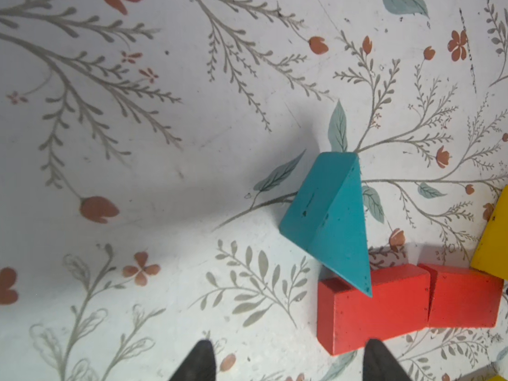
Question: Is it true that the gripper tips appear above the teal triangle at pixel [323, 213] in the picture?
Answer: nope

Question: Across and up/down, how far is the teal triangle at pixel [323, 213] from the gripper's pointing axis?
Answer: right by 1.1 centimeters, then up by 2.4 centimeters

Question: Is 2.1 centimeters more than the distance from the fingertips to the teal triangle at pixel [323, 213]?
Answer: nope

